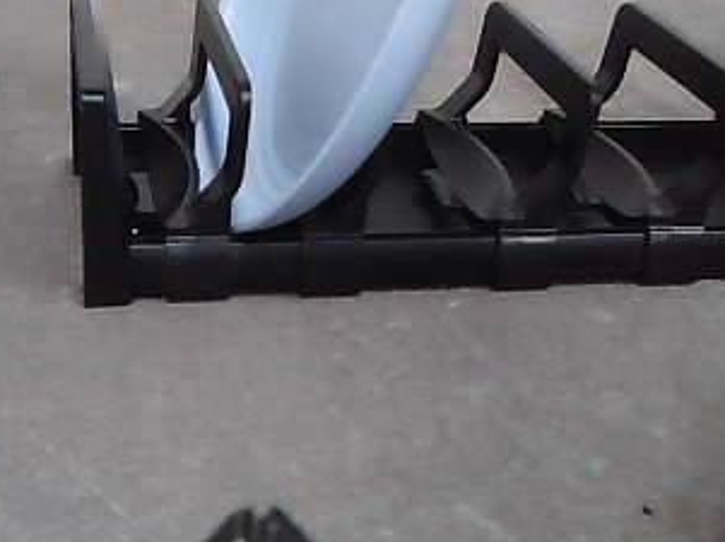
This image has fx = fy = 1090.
**how about the spot at pixel 470,256, is it farther than 94 cm from the camera
(Y/N)**
N

**What's the z-distance of the spot at pixel 533,258 from the camera (centimeters)?**
41.6 cm

**Which object has the greater depth, the spot at pixel 644,261 or the spot at pixel 42,405?**
The spot at pixel 644,261

**what depth is the spot at pixel 237,478 at
Measure in centimeters.**
30.8 cm

**What's the range from the camera to the spot at pixel 6,205 (centimeters)?**
42.4 cm

**Check whether the distance from the camera to the spot at pixel 32,432 exceeds 80 cm. (Y/N)**
N

